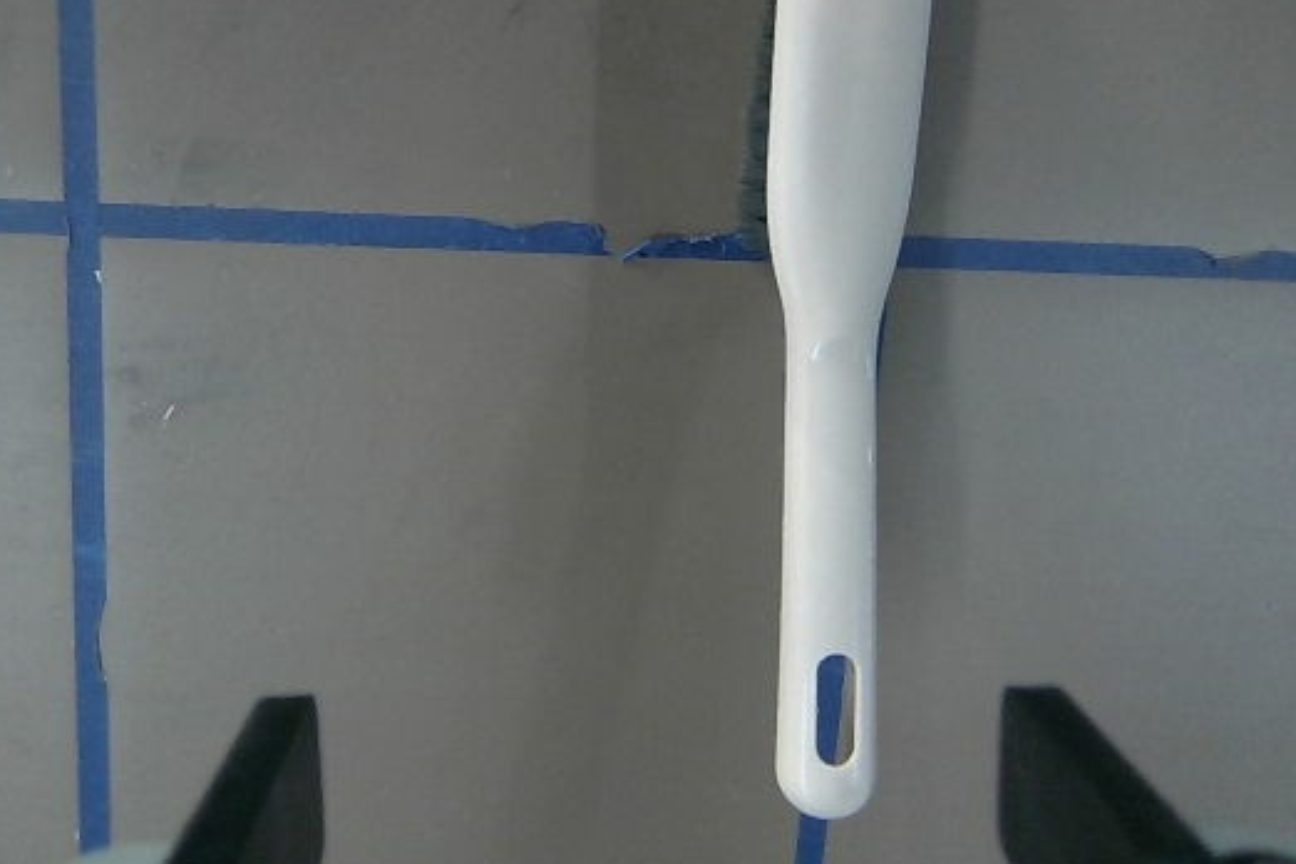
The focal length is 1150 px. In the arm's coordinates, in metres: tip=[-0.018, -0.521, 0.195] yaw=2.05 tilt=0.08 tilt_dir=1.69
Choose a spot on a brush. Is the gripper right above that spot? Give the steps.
Brush: pixel (825, 184)
Going straight down, the gripper lands at: (564, 412)
Offset right in the picture ≈ 0.065 m
Offset up in the picture ≈ 0.070 m
Picture right, in the arm's axes = (cos(yaw), sin(yaw)) = (cos(2.05), sin(2.05)) = (-0.461, 0.887)
Picture up, in the arm's axes = (-sin(yaw), cos(yaw)) = (-0.887, -0.461)
Move = offset right * picture right + offset up * picture up = 0.065 * (-0.461, 0.887) + 0.070 * (-0.887, -0.461) = (-0.092, 0.025) m
Target = tip + move = (-0.018, -0.521) + (-0.092, 0.025) = (-0.110, -0.496) m
Length of the move = sqrt((-0.092)^2 + 0.025^2) = 0.095 m
Lined up (within 0.02 m)? 0.095 >= 0.02, so no
